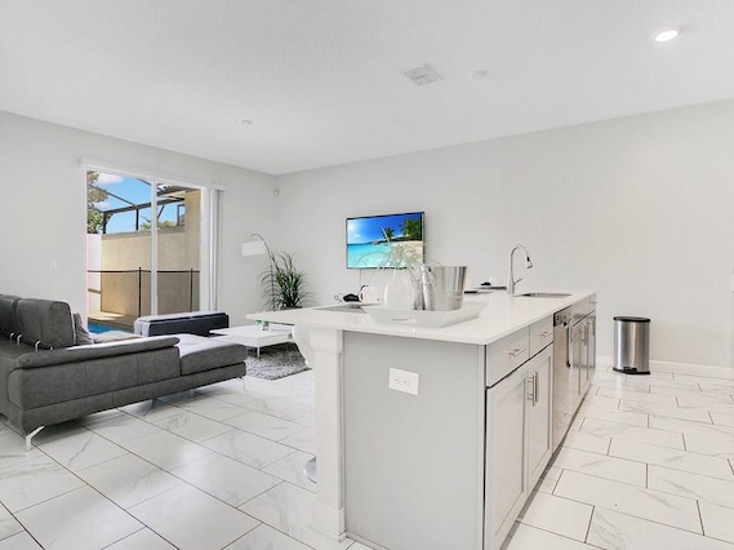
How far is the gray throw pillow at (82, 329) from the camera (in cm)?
337.7
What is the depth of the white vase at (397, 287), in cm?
173.4
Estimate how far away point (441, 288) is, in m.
1.689
